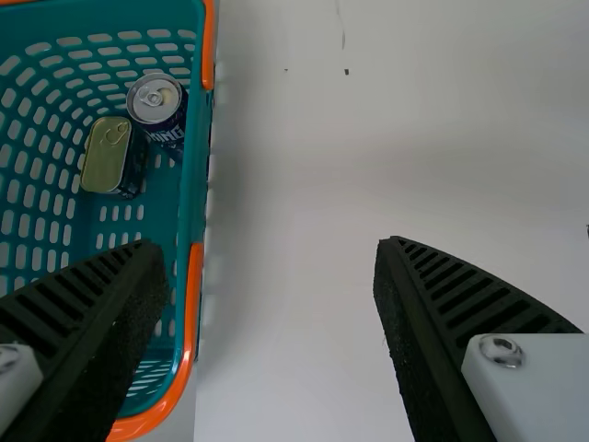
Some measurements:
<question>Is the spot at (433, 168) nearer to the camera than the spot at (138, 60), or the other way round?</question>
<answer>the spot at (433, 168)</answer>
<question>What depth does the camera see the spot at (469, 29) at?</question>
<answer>33.7 centimetres</answer>
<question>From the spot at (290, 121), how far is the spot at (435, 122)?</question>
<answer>13.0 centimetres</answer>
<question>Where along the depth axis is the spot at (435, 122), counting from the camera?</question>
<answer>31.8 centimetres</answer>
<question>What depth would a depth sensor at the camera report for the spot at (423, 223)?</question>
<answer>29.8 centimetres</answer>
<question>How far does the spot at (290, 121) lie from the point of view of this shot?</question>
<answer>33.2 centimetres</answer>
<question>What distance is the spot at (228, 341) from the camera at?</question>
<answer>29.0 centimetres</answer>
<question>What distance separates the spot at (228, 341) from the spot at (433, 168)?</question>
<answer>22.4 centimetres</answer>
